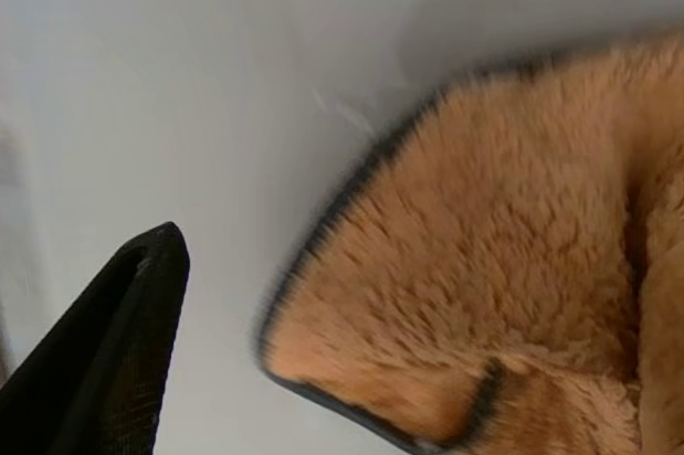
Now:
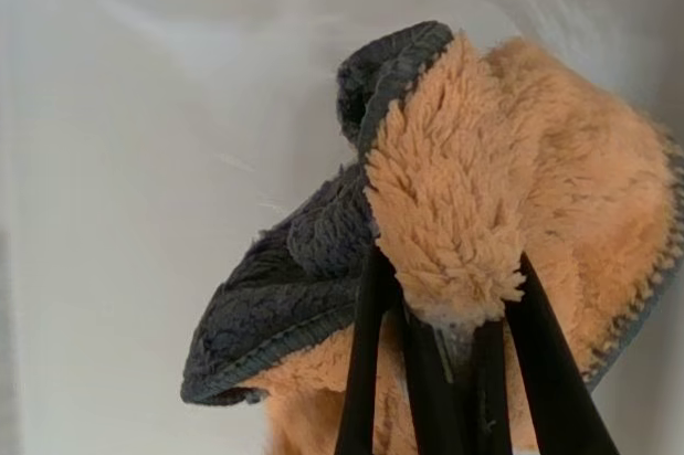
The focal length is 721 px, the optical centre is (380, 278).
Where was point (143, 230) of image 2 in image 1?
[226, 212]
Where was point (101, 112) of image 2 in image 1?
[150, 33]
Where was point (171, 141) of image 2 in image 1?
[259, 76]
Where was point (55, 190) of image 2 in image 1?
[98, 157]
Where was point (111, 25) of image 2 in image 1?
out of view
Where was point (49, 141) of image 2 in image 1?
[81, 84]
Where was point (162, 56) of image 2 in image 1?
out of view
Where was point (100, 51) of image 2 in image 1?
out of view
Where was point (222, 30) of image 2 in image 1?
out of view
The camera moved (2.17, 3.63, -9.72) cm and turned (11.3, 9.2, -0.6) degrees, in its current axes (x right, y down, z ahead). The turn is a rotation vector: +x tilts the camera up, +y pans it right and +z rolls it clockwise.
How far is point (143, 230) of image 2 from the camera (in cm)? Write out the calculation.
Same point in image 1: (226, 212)
Lens distortion: small
Without the rotation = (226, 212) rotated by (-11.3, -9.2, 0.6) degrees = (99, 353)
Parallax in y = 353 - 230 = 123 px
Pixels from centre = 353 - 278 = 75 px
Depth = (focal length * move down - pixels from centre * move ahead) / parallax = (721 * 3.63 - 75 * (-9.72)) / 123 = (2617.23 - (-729)) / 123 = 3346.23 / 123 = 27.2 cm
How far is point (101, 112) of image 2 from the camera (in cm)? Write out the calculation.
Same point in image 1: (150, 33)
Lens distortion: small
Without the rotation = (150, 33) rotated by (-11.3, -9.2, 0.6) degrees = (31, 170)
Parallax in x = 31 - 101 = -70 px
Pixels from centre = 31 - 380 = -349 px
Depth = (focal length * move right - pixels from centre * move ahead) / parallax = (721 * 2.17 - (-349) * (-9.72)) / (-70) = (1564.57 - 3392.28) / (-70) = -1827.71 / (-70) = 26.1 cm
